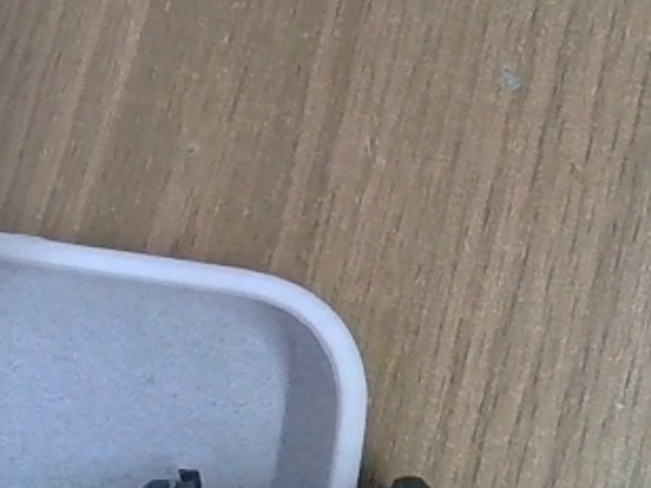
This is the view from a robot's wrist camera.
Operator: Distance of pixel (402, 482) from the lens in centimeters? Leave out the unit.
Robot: 8.9
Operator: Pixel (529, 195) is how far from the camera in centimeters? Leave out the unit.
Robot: 10.3
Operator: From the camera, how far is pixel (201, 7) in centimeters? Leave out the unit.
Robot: 10.7
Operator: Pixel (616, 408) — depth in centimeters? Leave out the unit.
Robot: 10.0
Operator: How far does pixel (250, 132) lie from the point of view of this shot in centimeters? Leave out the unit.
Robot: 10.5
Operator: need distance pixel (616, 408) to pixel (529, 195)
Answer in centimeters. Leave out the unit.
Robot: 2.7
